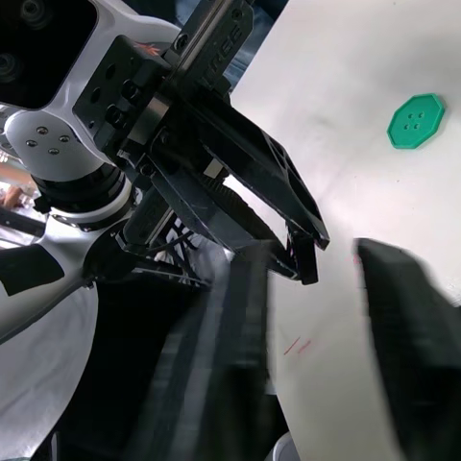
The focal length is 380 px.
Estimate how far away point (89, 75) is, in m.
0.130
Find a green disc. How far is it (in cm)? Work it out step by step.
Pixel: (416, 120)
Edges: (391, 140), (440, 102)
Apparent size = √((440 - 391)² + (140 - 102)²) = 62 px
Actual size ≈ 4.4 cm
Depth = focal length · actual size / apparent size = 380 · 4.4 / 62 = 27.0 cm
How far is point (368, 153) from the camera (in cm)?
31.5
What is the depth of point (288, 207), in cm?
10.7
